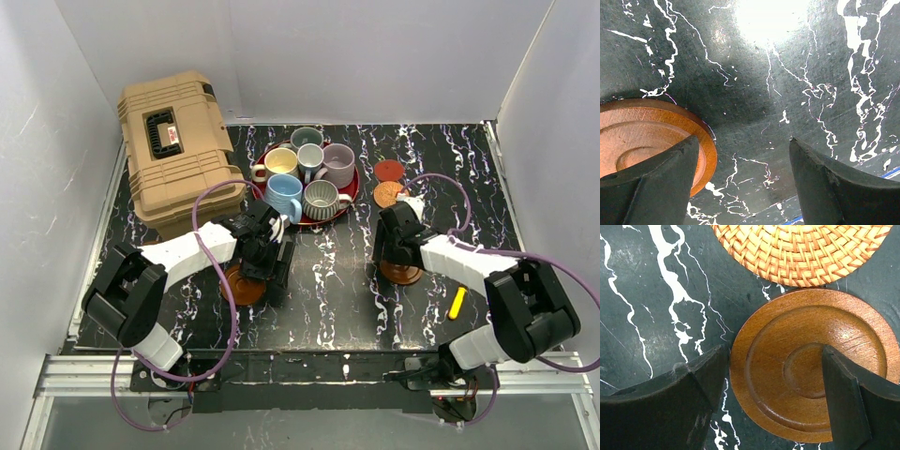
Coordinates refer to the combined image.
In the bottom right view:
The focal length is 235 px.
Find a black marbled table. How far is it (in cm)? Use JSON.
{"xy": [620, 272], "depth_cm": 14.5}
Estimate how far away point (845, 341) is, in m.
0.15
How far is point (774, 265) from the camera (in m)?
0.14
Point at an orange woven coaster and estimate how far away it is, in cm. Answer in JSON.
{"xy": [802, 229], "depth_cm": 13.0}
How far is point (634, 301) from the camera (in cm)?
15.0
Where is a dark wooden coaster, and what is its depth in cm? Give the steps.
Location: (793, 326)
Edge pixels: (748, 415), (871, 307)
Apparent span = sqrt((871 - 748)^2 + (415 - 307)^2) = 164 px
True span: about 10.8 cm
Distance = focal length * true span / apparent span = 235 * 10.8 / 164 = 15.5 cm
